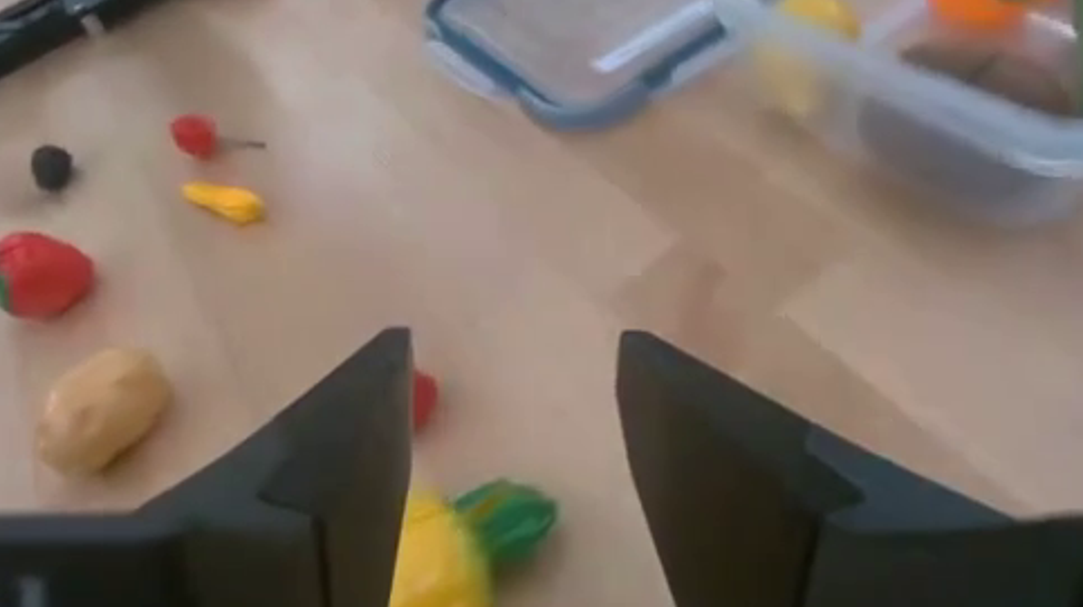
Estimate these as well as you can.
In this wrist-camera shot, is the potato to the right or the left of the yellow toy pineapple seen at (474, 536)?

left

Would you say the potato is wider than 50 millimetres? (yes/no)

no

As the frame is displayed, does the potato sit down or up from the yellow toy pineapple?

up

